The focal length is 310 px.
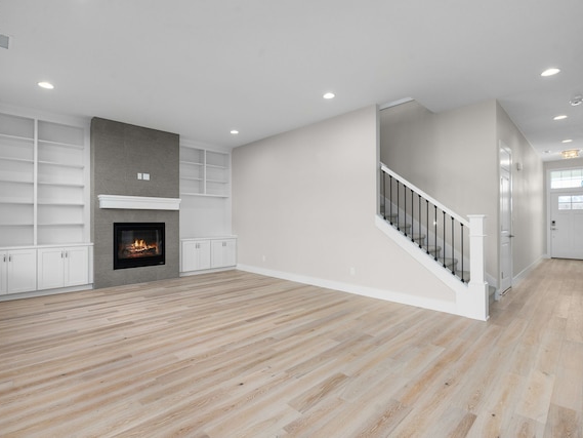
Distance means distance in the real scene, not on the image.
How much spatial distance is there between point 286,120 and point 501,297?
436 cm

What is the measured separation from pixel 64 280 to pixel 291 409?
15.3 ft

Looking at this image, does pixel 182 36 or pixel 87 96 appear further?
pixel 87 96

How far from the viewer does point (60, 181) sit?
522 cm

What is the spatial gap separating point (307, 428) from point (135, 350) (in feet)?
5.92

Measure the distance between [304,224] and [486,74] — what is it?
11.2 ft

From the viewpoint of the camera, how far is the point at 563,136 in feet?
22.1

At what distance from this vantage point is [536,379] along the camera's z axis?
94.0 inches

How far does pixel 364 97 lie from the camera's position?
4.51 metres

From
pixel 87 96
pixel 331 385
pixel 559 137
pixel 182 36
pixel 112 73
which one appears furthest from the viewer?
pixel 559 137

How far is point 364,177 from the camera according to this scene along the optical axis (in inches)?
194

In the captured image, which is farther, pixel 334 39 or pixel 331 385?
pixel 334 39

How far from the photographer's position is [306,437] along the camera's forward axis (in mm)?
1688

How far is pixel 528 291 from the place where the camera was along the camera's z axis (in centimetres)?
513

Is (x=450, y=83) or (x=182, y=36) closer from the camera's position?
(x=182, y=36)

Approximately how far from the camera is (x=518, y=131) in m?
6.15

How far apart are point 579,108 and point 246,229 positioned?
20.2ft

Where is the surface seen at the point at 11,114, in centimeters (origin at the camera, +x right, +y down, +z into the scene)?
(-427, -159, 463)

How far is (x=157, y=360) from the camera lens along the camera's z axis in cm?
258

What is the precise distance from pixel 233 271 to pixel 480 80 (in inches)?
221

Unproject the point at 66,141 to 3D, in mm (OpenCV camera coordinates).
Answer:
(-3902, -1345, 5282)

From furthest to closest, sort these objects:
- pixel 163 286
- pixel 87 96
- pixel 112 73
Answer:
pixel 163 286, pixel 87 96, pixel 112 73

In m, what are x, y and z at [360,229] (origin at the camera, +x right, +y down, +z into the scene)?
(1.07, 0.16, 4.96)
